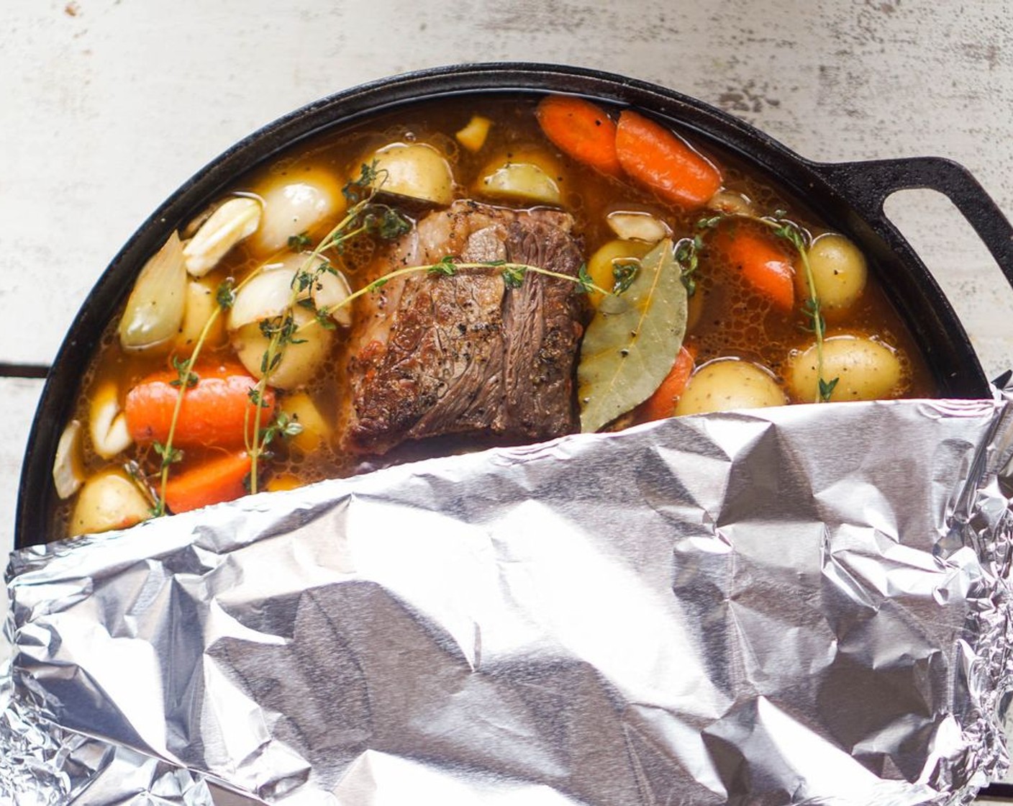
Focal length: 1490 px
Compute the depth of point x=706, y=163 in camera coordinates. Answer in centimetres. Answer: about 49.3 cm
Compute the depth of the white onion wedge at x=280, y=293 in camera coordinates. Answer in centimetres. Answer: about 48.5 cm
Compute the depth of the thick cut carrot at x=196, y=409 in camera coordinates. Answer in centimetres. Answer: about 48.4 cm
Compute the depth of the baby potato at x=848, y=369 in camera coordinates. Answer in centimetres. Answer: about 49.1 cm
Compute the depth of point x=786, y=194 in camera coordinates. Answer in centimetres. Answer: about 49.3 cm
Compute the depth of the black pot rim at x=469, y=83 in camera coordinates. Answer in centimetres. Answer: about 48.2 cm
